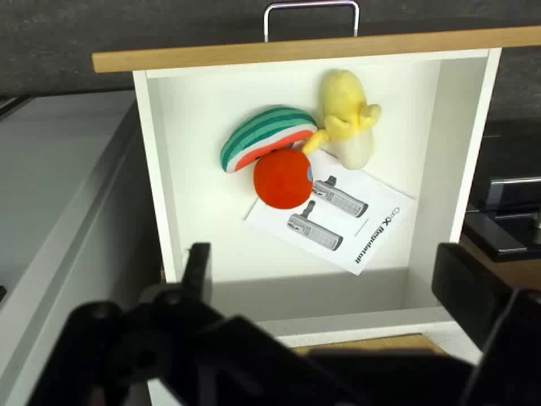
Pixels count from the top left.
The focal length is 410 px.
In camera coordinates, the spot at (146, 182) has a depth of 947 mm.
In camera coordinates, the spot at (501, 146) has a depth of 928 mm.
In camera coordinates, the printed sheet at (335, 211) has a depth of 633 mm.
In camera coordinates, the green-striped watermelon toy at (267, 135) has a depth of 513 mm.
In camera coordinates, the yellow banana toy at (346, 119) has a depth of 518 mm.
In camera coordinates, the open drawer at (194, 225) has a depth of 618 mm.
